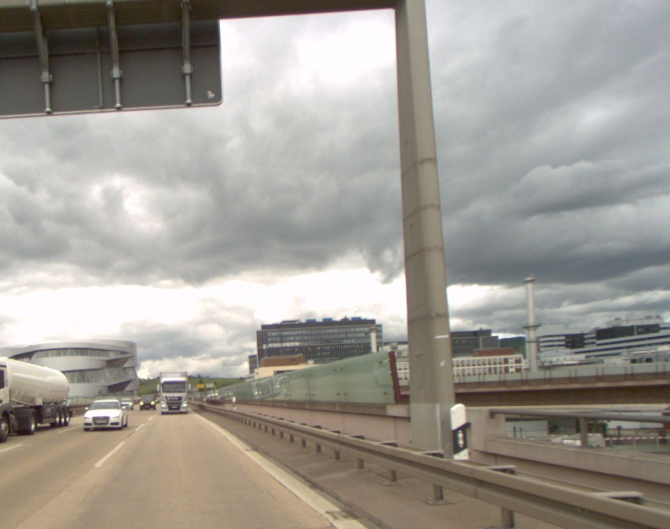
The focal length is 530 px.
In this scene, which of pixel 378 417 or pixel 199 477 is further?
pixel 378 417

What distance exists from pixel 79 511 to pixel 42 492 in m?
1.93

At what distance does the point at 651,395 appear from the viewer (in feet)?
271

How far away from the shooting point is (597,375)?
271ft

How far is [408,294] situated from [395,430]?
2.62 meters

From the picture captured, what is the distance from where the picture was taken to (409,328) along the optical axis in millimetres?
9104

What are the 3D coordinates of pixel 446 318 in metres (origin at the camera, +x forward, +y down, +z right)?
(8.55, 0.81, 1.49)

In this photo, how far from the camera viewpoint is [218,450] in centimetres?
1328

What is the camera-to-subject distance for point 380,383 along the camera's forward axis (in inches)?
420

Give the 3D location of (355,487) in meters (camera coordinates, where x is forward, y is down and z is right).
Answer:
(7.86, 3.28, 0.33)

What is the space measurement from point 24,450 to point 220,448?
6.43 metres

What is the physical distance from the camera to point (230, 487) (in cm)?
826

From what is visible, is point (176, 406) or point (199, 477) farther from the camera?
point (176, 406)

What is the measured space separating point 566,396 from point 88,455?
86164 millimetres

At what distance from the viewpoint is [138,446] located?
1503cm

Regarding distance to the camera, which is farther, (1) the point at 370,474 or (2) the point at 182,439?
(2) the point at 182,439

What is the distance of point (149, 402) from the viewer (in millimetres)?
61797

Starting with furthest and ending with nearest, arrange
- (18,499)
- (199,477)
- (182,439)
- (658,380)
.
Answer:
(658,380) → (182,439) → (199,477) → (18,499)

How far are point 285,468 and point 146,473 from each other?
2.90 metres

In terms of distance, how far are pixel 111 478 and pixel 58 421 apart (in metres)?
17.2

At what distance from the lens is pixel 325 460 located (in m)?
10.7

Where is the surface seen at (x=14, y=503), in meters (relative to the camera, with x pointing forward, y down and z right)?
(6.78, 3.57, -4.93)

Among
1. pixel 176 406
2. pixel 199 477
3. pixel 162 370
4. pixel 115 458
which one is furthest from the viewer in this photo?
pixel 162 370
